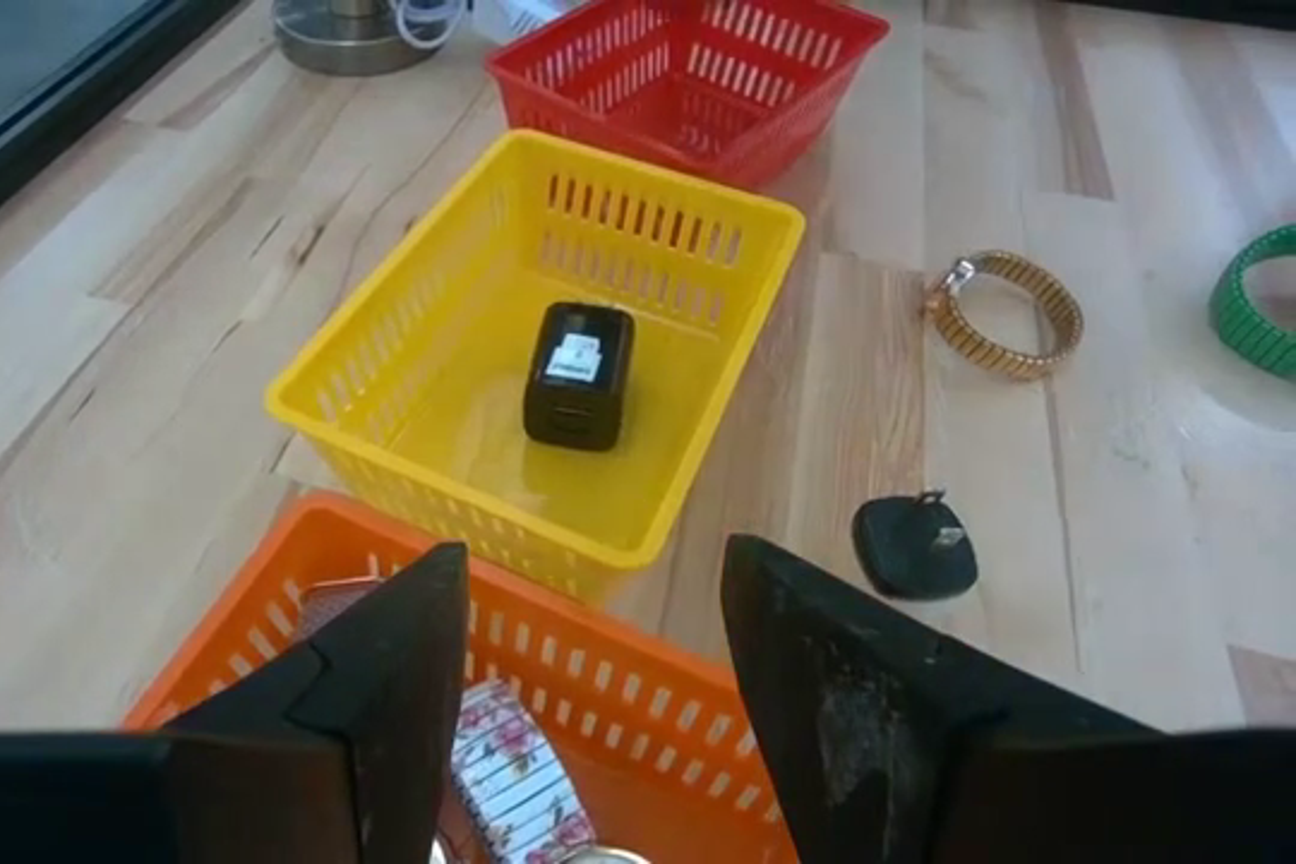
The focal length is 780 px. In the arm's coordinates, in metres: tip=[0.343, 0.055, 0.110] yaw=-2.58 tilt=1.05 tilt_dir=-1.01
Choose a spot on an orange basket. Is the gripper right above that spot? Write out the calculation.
Orange basket: at (553, 673)
Where the gripper would land: (575, 807)
Error right in the image ~ -0.005 m
Error up in the image ~ 0.022 m
Image right, in the arm's axes = (cos(yaw), sin(yaw)) = (cos(-2.58), sin(-2.58)) = (-0.846, -0.533)
Image up, in the arm's axes = (-sin(yaw), cos(yaw)) = (0.533, -0.846)
Move = error right * image right + error up * image up = -0.005 * (-0.846, -0.533) + 0.022 * (0.533, -0.846) = (0.016, -0.016) m
Target = tip + move = (0.343, 0.055) + (0.016, -0.016) = (0.359, 0.039) m
Distance to move = sqrt(0.016**2 + (-0.016)**2) = 0.023 m
Lined up (within 0.02 m)? 0.023 >= 0.02, so no
